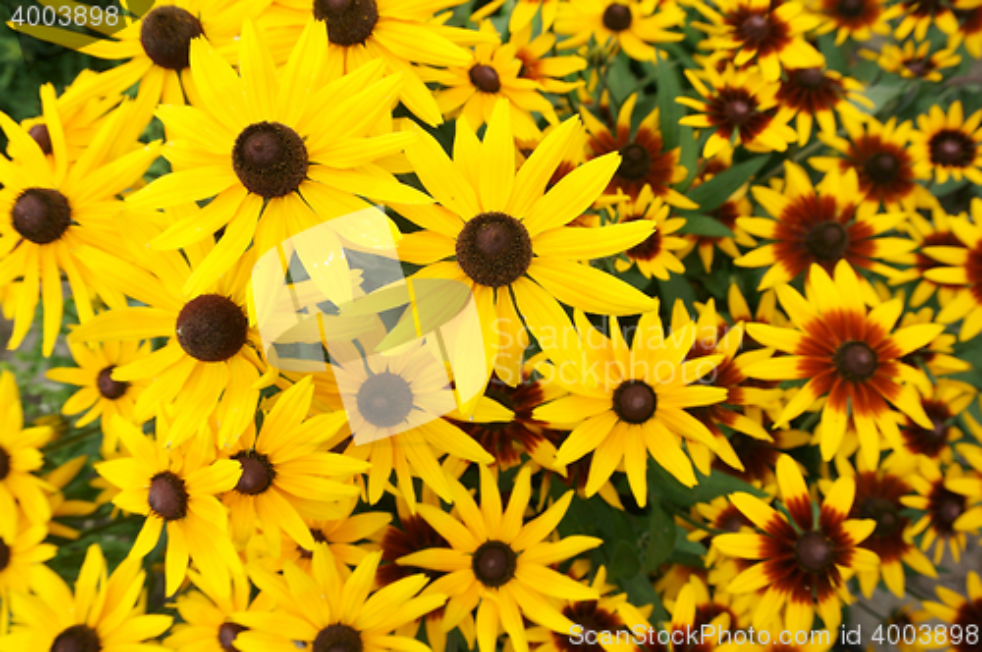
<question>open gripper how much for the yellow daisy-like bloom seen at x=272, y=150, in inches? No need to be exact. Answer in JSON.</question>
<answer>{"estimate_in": 3}</answer>
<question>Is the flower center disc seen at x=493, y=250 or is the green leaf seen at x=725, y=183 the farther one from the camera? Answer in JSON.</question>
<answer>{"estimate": "green leaf"}</answer>
